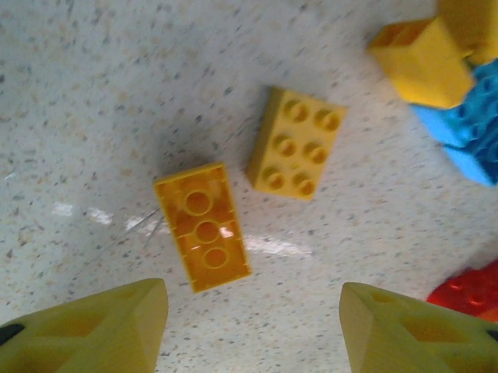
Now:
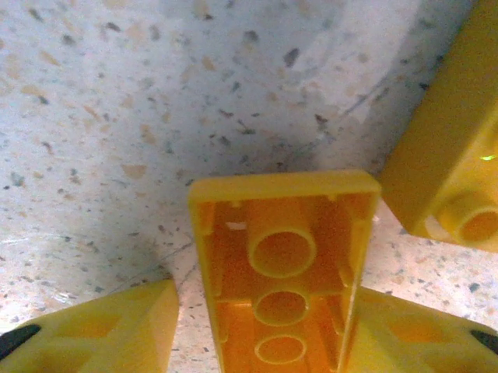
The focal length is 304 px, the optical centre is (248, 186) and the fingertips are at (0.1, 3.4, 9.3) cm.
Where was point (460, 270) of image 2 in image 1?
[300, 221]
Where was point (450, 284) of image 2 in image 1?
[298, 231]
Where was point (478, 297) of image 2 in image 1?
[314, 238]
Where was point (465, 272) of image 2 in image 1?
[303, 222]
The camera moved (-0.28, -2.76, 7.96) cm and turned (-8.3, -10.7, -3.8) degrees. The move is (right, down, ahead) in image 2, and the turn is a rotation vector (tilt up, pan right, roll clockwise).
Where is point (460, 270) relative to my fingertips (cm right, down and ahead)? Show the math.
In image 1: (300, 221)
Lens distortion: small
Without the rotation = (300, 221) rotated by (8.3, 10.7, 3.8) degrees = (359, 183)
Shift in x = 359 − 460 = -101 px
Pixels from centre = 359 − 248 = 111 px
Depth = (focal length × move right − pixels from centre × move ahead) / shift = (304 × (-0.28) − 111 × 7.96) / (-101) = (-85.12 − 883.56) / (-101) = -968.68 / (-101) = 9.6 cm
Right of the camera = (x − centre x) × depth / focal length = (460 − 248) × 9.6 / 304 = 6.7 cm
Down from the camera = (y − centre y) × depth / focal length = (270 − 186) × 9.6 / 304 = 2.7 cm
Offset = (right, down, depth) − fingertips = (6.7, 2.7, 9.6) − (0.1, 3.4, 9.3) = (6.6, -0.7, 0.3) cm
Is that point where the fingertips would close? no
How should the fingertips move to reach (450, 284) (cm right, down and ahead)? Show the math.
In image 1: (298, 231)
Lens distortion: small
Without the rotation = (298, 231) rotated by (8.3, 10.7, 3.8) degrees = (356, 193)
Shift in x = 356 − 450 = -94 px
Pixels from centre = 356 − 248 = 108 px
Depth = (focal length × move right − pixels from centre × move ahead) / shift = (304 × (-0.28) − 108 × 7.96) / (-94) = (-85.12 − 859.68) / (-94) = -944.8 / (-94) = 10.1 cm
Right of the camera = (x − centre x) × depth / focal length = (450 − 248) × 10.1 / 304 = 6.7 cm
Down from the camera = (y − centre y) × depth / focal length = (284 − 186) × 10.1 / 304 = 3.3 cm
Offset = (right, down, depth) − fingertips = (6.7, 3.3, 10.1) − (0.1, 3.4, 9.3) = (6.6, -0.1, 0.8) cm
Is that point where the fingertips would close? no
